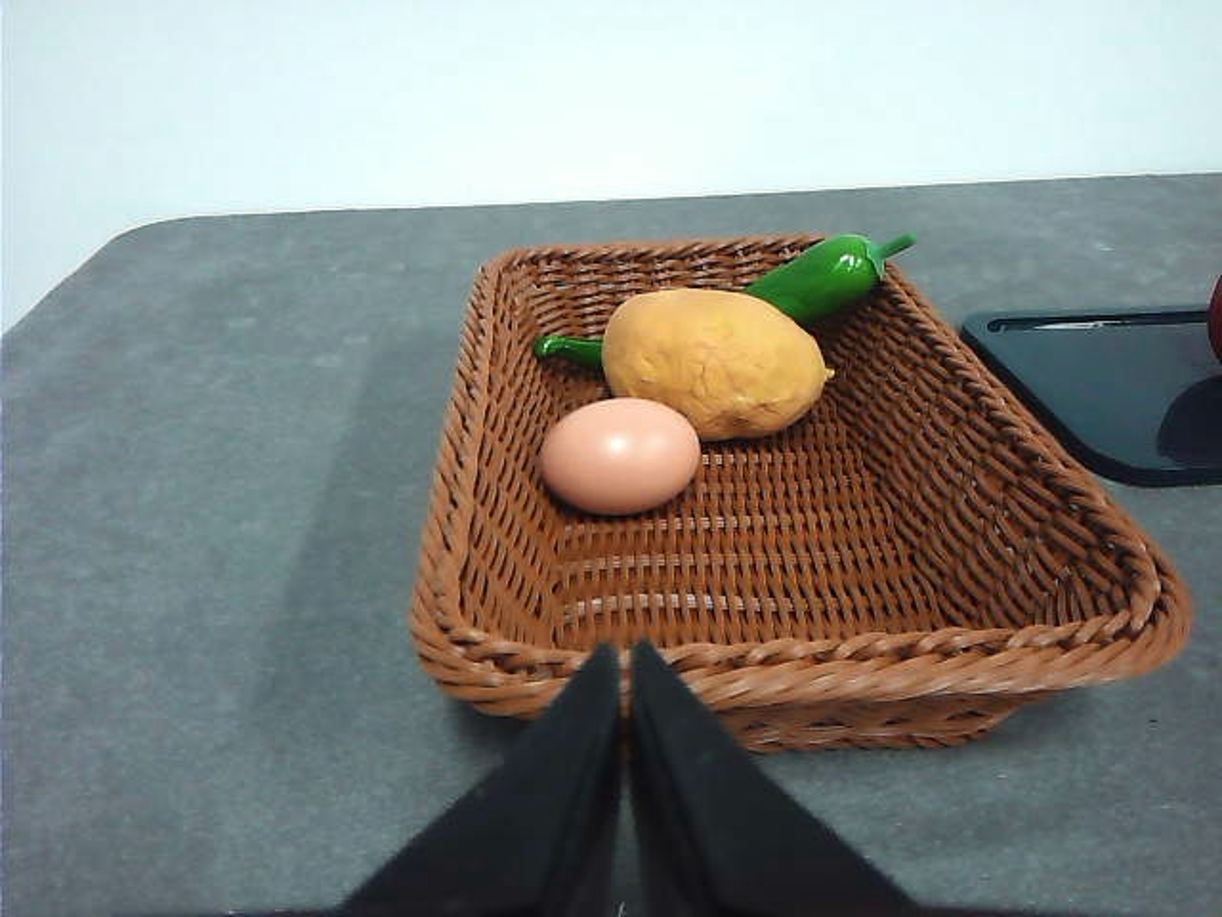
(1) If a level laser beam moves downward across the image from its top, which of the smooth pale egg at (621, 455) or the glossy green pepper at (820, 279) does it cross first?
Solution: the glossy green pepper
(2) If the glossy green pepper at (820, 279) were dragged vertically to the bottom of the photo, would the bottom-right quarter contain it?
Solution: yes
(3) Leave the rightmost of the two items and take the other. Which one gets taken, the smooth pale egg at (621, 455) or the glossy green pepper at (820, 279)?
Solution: the smooth pale egg
